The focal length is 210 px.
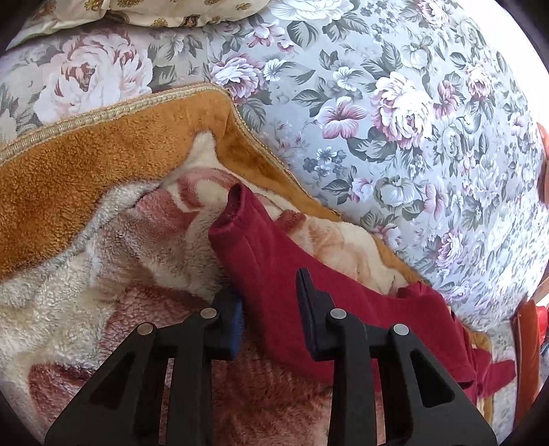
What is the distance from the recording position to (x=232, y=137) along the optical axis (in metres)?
0.247

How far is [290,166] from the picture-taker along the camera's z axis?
27.9 cm

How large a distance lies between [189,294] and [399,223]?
30.6 cm

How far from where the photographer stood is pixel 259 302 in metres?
0.117

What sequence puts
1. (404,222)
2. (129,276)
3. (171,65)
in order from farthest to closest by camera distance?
1. (404,222)
2. (171,65)
3. (129,276)

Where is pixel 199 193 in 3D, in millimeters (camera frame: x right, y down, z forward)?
(-61, -26, 169)

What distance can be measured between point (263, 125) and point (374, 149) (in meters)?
0.153

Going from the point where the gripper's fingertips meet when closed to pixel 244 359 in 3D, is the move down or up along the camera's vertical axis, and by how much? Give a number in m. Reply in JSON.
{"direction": "down", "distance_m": 0.042}

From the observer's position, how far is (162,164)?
15.2cm

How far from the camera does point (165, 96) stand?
150 millimetres

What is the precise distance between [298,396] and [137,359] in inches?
3.91

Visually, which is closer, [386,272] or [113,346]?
[113,346]

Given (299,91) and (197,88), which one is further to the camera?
(299,91)

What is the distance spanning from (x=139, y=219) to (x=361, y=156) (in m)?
0.265

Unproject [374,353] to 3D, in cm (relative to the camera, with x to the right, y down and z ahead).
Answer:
(3.9, 4.9, 6.3)

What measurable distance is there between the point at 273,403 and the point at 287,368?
0.025 m

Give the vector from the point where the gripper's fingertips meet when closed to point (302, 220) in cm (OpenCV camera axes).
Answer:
(2.8, -3.8, 6.4)

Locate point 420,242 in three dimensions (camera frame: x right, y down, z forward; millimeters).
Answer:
(250, 29, 291)

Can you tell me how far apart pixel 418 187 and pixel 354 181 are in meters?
0.108

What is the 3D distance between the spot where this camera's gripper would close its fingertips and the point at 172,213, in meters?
0.084

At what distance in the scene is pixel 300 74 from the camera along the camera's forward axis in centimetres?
22.4

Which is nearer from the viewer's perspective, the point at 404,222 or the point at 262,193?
the point at 262,193

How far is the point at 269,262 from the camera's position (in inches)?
5.19

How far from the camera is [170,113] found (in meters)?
0.153

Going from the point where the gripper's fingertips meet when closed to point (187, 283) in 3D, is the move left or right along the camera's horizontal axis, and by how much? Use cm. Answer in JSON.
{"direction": "left", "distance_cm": 4.7}

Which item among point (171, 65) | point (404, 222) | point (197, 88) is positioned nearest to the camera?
point (171, 65)

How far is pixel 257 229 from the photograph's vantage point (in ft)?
0.448
